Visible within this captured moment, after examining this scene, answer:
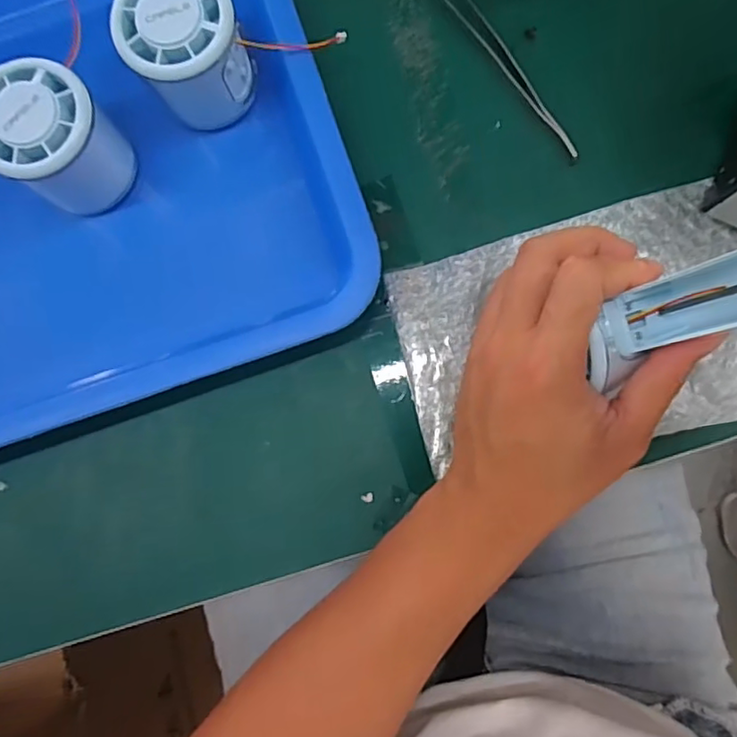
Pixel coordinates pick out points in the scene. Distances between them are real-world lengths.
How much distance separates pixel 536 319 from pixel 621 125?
15.2cm

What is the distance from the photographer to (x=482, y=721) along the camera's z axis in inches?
13.72

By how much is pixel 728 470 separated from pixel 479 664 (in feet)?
2.578

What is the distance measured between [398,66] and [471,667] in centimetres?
37.9

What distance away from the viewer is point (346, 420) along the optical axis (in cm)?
32.2

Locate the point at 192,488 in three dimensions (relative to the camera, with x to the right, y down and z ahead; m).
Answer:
(-0.094, 0.064, 0.329)

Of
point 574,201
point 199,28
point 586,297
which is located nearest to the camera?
point 586,297

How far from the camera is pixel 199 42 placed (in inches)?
11.16

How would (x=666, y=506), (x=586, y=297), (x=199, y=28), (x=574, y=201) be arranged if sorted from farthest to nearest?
1. (x=666, y=506)
2. (x=574, y=201)
3. (x=199, y=28)
4. (x=586, y=297)

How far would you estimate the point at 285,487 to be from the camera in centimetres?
32.0

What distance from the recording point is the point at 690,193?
314 millimetres

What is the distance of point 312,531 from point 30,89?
0.249 meters

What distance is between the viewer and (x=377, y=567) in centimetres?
29.1

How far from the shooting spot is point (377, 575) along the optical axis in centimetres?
28.7

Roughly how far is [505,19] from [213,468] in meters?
0.293

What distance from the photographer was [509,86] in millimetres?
325

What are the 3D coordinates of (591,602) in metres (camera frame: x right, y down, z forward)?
(0.163, 0.171, 0.440)

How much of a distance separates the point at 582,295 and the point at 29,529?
11.99 inches

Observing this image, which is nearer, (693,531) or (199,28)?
(199,28)

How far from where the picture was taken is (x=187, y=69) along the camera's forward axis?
0.285 meters

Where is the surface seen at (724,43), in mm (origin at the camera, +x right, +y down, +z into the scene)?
(197, -180, 327)

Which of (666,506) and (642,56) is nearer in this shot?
(642,56)
